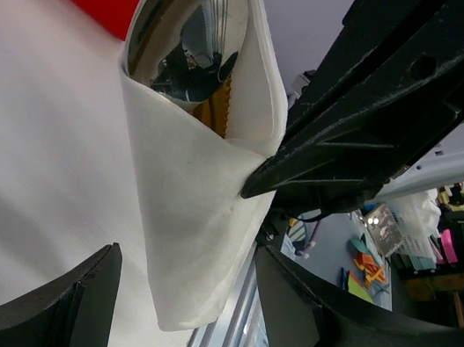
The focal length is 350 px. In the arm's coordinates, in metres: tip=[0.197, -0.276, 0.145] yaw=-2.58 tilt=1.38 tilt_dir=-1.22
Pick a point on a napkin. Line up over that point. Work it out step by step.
Napkin: at (201, 227)
Spot straight below the gripper: (45, 293)
Offset right in the picture ≈ 0.005 m
Offset up in the picture ≈ 0.012 m
Picture right, in the arm's axes = (cos(yaw), sin(yaw)) = (cos(-2.58), sin(-2.58)) = (-0.846, -0.533)
Picture up, in the arm's axes = (-sin(yaw), cos(yaw)) = (0.533, -0.846)
Move = offset right · picture right + offset up · picture up = 0.005 · (-0.846, -0.533) + 0.012 · (0.533, -0.846) = (0.002, -0.013) m
Target = tip + move = (0.197, -0.276) + (0.002, -0.013) = (0.199, -0.289) m
Length of the move = √(0.002² + (-0.013)²) = 0.013 m
Lined up before the move (within 0.02 m)? 0.013 < 0.02, so yes
